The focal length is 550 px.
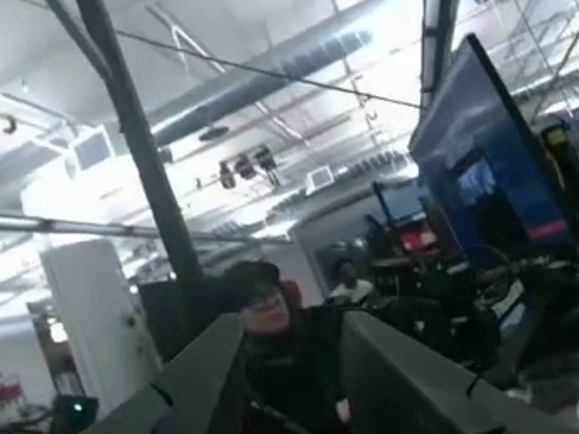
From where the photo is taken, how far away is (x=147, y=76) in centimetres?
346.7

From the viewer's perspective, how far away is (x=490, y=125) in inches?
43.12

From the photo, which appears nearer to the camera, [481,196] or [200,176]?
[481,196]

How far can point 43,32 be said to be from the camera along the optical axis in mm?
2971

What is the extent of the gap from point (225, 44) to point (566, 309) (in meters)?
3.054

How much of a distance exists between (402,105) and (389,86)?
0.660 feet

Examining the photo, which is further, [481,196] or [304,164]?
[304,164]

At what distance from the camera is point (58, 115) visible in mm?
3719

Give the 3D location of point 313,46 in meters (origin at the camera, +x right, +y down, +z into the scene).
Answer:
(0.141, -1.088, 3.569)

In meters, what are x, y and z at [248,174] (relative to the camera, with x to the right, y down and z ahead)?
(-0.356, -0.359, 4.700)

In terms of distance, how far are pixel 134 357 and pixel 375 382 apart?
5.011 m

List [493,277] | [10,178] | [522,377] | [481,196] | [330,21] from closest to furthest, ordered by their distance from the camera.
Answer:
[522,377] < [493,277] < [481,196] < [330,21] < [10,178]

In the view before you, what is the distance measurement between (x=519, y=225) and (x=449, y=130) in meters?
0.271

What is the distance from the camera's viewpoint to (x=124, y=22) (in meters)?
3.004

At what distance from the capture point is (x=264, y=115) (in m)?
4.536

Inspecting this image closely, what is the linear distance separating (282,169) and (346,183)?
1.823ft

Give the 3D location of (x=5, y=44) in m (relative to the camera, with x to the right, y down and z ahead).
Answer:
(-1.576, -0.959, 2.934)

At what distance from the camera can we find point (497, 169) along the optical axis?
3.754ft

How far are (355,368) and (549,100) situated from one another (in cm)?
543.4

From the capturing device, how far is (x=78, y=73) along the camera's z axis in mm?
3403

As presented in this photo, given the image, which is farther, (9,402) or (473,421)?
(9,402)

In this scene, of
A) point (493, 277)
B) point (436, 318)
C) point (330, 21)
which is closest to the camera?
point (436, 318)

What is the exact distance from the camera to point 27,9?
9.101ft
